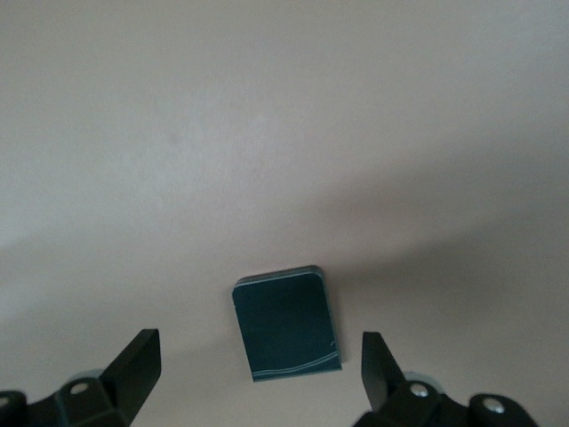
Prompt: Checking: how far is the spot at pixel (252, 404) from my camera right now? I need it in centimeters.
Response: 29.5 cm

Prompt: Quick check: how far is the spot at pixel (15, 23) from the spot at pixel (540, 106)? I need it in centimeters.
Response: 40.4 cm

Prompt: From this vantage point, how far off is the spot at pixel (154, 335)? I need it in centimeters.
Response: 14.7 cm

